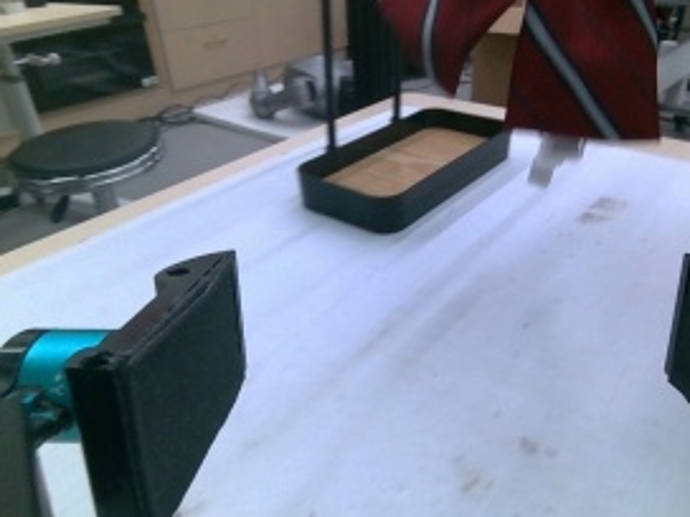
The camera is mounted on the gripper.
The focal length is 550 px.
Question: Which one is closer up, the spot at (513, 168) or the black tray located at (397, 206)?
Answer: The black tray located at (397, 206) is nearer the lens.

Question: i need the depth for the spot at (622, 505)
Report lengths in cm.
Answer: It's about 20.4 centimeters away.

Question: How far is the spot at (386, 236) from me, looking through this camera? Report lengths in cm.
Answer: 39.3 centimeters.

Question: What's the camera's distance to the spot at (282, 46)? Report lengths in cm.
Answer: 314.1 centimeters, roughly.

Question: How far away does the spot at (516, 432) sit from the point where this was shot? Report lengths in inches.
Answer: 9.4 inches or so.

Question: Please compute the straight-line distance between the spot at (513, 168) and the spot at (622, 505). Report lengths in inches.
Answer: Best guess: 13.1 inches.

